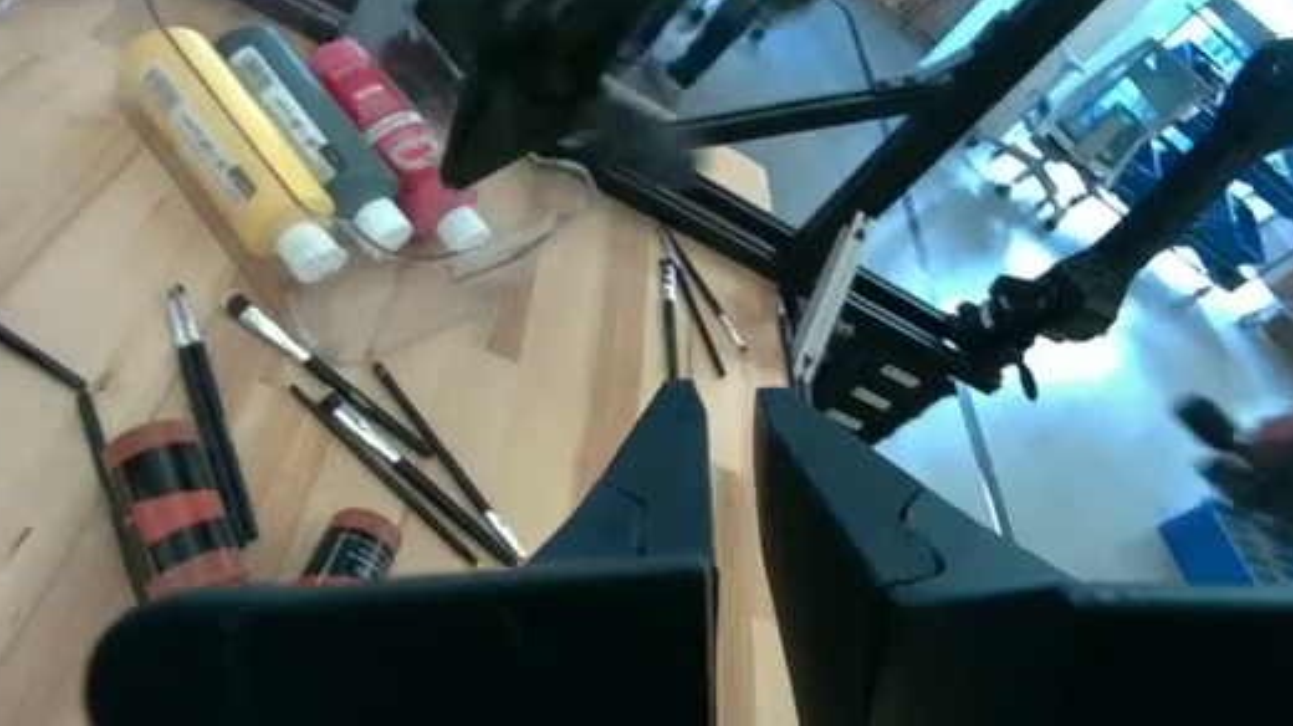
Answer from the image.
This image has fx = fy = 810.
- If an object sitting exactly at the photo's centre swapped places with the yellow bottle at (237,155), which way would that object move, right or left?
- left
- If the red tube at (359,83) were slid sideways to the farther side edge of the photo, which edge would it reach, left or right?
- right
